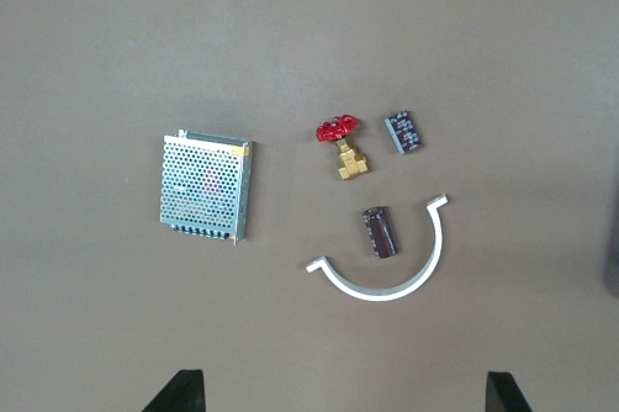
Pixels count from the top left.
<question>Which of the black chip-like block @ 400,125 or the dark brown cylindrical capacitor has the larger y coordinate if y increases upward in the image? Answer in JSON.</question>
<answer>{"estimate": "the black chip-like block"}</answer>
<question>To slide the perforated metal power-supply box @ 205,168 to the nearest side edge of the photo, which way should it move, right or left? Answer in JSON.</question>
<answer>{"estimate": "left"}</answer>
